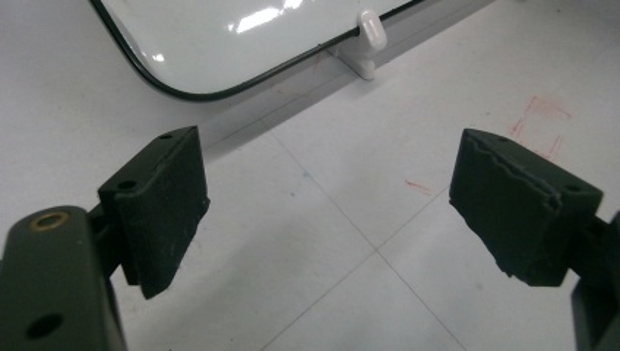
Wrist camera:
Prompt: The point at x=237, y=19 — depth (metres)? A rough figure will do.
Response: 0.14 m

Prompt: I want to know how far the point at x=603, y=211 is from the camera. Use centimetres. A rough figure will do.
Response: 16 cm

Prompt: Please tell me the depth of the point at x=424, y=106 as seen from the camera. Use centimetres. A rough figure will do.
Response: 19 cm

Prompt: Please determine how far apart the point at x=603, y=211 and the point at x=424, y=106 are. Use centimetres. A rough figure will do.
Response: 11 cm

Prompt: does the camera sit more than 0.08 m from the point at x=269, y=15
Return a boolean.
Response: True

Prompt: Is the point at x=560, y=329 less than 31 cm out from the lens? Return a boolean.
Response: True

